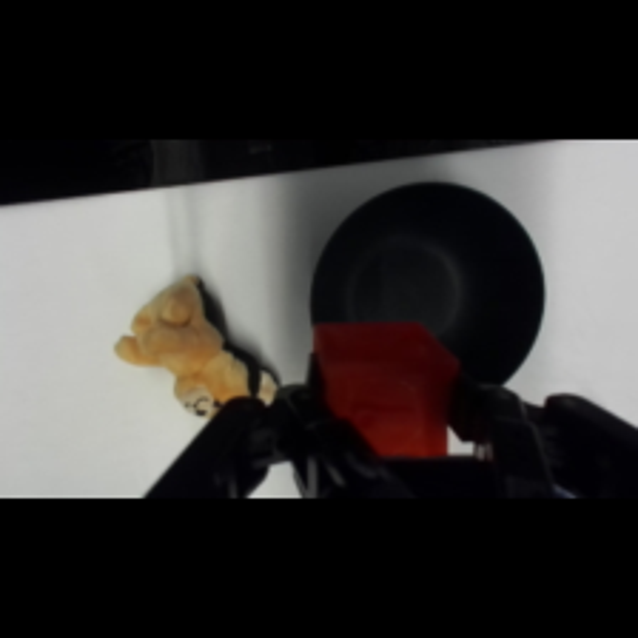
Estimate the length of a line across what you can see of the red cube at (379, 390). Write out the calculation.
Actual span ≈ 5.0 cm
Endpoints: (326, 390), (451, 390)
Span in the image = 451 - 326 = 125 px
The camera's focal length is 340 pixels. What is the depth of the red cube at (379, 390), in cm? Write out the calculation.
Depth = focal length · actual span / span in the image = 340 · 5.0 / 125 = 13.6 cm
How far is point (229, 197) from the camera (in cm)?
31.1
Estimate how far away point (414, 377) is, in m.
0.13
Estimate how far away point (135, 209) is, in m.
0.31
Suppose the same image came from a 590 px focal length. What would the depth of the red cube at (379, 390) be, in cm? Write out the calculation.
Depth = focal length · actual span / span in the image = 590 · 5.0 / 125 = 23.6 cm
